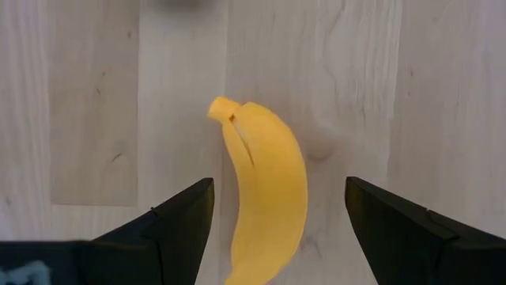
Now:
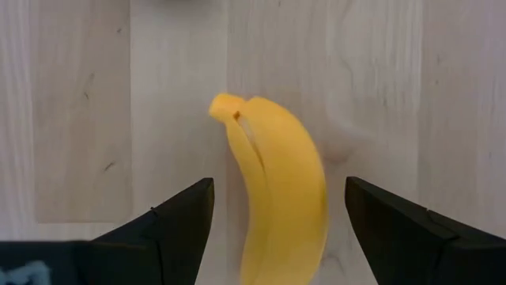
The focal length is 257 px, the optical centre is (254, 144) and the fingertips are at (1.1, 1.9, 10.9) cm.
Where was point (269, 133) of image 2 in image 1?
[259, 135]
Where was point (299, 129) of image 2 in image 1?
[287, 133]
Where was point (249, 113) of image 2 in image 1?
[243, 117]
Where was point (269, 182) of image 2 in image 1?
[259, 180]
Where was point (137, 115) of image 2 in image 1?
[142, 112]
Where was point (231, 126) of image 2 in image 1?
[227, 127]
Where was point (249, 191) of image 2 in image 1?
[240, 187]
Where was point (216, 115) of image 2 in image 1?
[214, 116]
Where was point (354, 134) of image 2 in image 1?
[335, 135]
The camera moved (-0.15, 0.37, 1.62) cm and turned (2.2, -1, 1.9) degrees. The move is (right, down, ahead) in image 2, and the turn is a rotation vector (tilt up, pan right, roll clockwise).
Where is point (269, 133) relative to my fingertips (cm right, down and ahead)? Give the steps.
Match in image 1: (259, 135)
Lens distortion: small, but the point shifts too little to triangulate reliably
Depth ≈ 9.4 cm
Right of the camera = (x - centre x) * depth / focal length = (269 - 254) * 9.4 / 257 = 0.5 cm
Down from the camera = (y - centre y) * depth / focal length = (133 - 144) * 9.4 / 257 = -0.4 cm
Offset = (right, down, depth) - fingertips = (0.5, -0.4, 9.4) - (1.1, 1.9, 10.9) = (-0.6, -2.3, -1.5) cm
Between the fingers? no
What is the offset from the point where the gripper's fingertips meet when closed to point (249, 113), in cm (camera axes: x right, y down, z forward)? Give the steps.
Match in image 1: (243, 117)
Lens distortion: small
Corrected for the turn = (243, 117) rotated by (-2.2, 1, -1.9) degrees = (247, 127)
Shift in y = 127 - 113 = 14 px
Pixels from centre = 127 - 144 = -17 px
Depth = (focal length * move down - pixels from centre * move ahead) / shift = (257 * 0.37 - (-17) * 1.62) / 14 = (95.09 - (-27.54)) / 14 = 122.63 / 14 = 8.8 cm
Right of the camera = (x - centre x) * depth / focal length = (249 - 254) * 8.8 / 257 = -0.2 cm
Down from the camera = (y - centre y) * depth / focal length = (113 - 144) * 8.8 / 257 = -1.1 cm
Offset = (right, down, depth) - fingertips = (-0.2, -1.1, 8.8) - (1.1, 1.9, 10.9) = (-1.3, -3.0, -2.1) cm
Between the fingers? no
